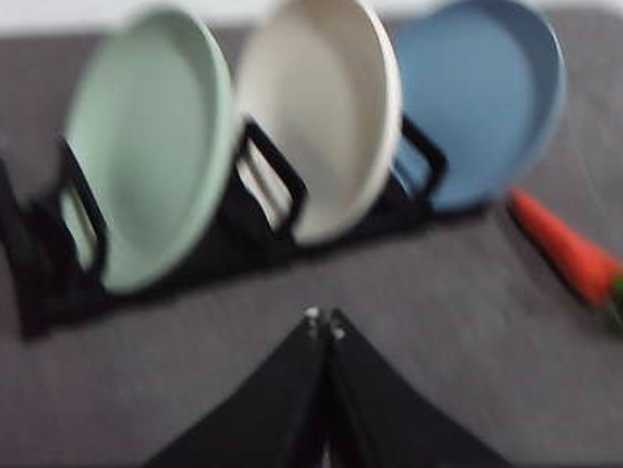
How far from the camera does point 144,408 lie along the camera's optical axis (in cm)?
44.7

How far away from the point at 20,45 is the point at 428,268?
0.48 meters

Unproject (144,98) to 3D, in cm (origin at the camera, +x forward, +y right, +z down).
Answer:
(51.4, -12.2, -10.0)

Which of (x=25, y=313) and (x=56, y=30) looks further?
(x=56, y=30)

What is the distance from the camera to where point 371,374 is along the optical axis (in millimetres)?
104

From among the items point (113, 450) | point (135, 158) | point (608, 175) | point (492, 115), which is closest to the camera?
point (113, 450)

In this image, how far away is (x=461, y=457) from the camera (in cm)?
8.2

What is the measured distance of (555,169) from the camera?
2.400 ft

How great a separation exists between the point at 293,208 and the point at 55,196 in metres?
0.18

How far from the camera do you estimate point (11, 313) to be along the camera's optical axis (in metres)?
0.48

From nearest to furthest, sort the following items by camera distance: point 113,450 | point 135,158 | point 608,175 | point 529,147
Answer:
point 113,450 < point 135,158 < point 529,147 < point 608,175

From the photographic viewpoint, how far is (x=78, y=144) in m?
0.53

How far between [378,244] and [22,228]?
280mm

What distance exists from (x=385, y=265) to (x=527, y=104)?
0.18 metres

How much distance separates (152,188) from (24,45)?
351 millimetres

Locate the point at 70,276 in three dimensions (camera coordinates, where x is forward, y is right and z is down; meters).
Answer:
(0.478, -0.161, 0.028)

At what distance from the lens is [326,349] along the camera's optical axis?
4.49 inches

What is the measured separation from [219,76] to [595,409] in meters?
0.35

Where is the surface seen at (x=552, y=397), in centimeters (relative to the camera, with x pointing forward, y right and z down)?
(50.4, 17.0, 11.5)

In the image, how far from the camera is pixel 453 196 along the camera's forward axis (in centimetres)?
58.4

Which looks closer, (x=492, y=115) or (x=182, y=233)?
(x=182, y=233)

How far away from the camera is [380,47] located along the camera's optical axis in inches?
17.91
